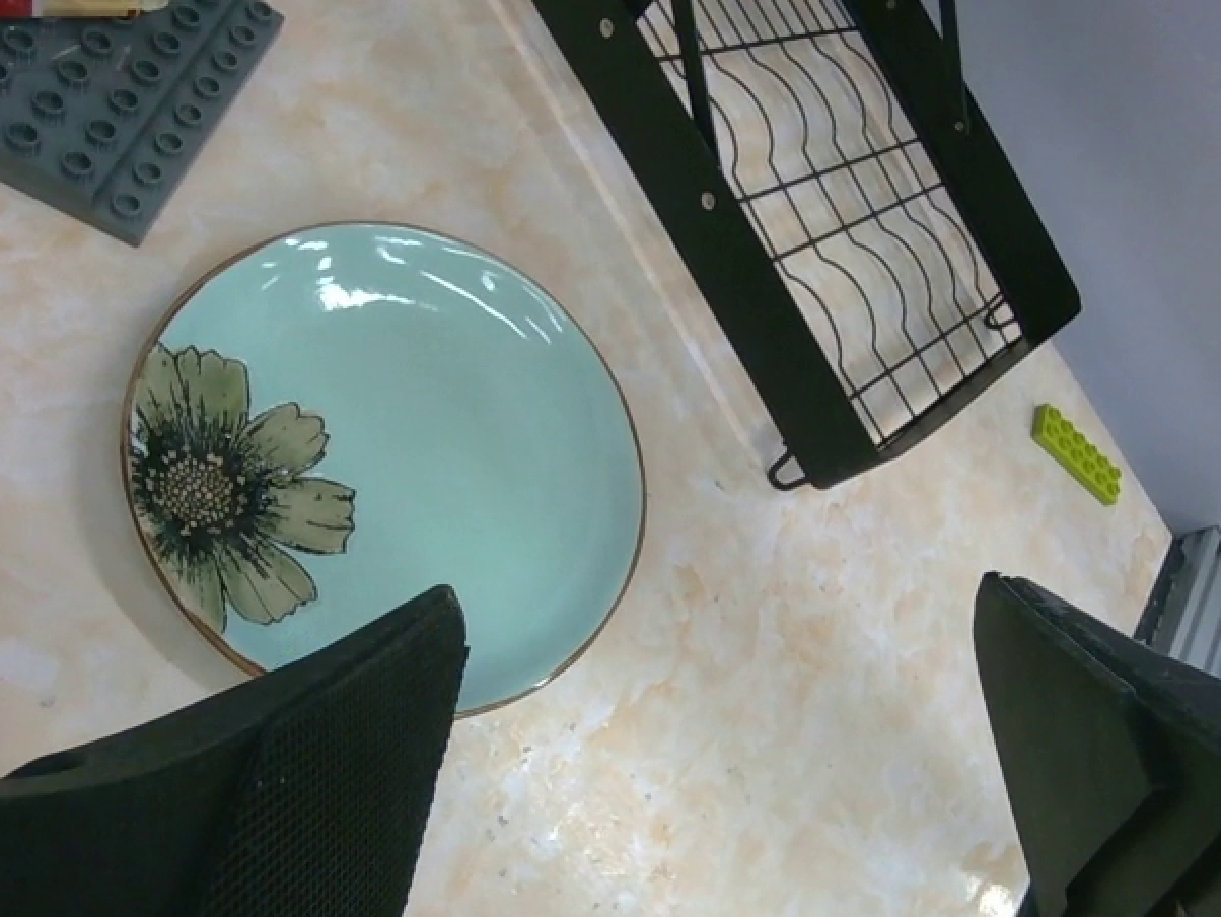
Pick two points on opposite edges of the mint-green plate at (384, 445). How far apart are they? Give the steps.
Actual size: about 19.6 cm
Opposite edges: (126, 410), (644, 510)
Size in the image = sqrt((644 - 126)^2 + (510 - 410)^2) = 528 px
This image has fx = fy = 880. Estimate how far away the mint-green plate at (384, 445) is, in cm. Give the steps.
Depth = focal length * actual size / size in the image = 880 * 19.6 / 528 = 32.7 cm
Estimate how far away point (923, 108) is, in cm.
61.9
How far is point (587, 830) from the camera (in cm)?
36.0
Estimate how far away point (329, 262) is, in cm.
34.3
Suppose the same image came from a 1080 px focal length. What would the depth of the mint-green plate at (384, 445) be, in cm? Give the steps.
Depth = focal length * actual size / size in the image = 1080 * 19.6 / 528 = 40.1 cm
